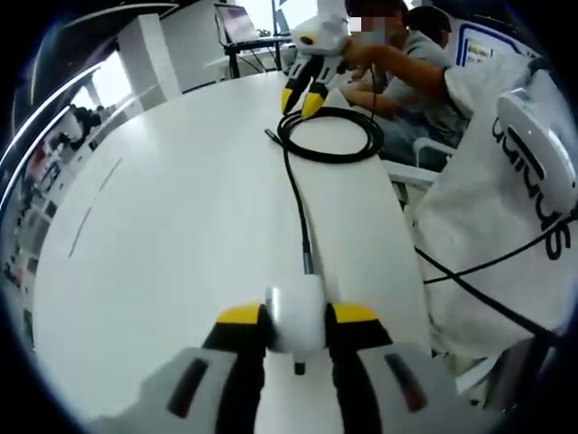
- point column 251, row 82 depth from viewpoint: 500 millimetres
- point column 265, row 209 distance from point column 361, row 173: 117 millimetres
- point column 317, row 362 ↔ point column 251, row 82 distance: 687 millimetres
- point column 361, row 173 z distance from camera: 209 millimetres
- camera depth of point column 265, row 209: 191 millimetres
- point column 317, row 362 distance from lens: 108 millimetres
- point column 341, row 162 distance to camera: 220 millimetres
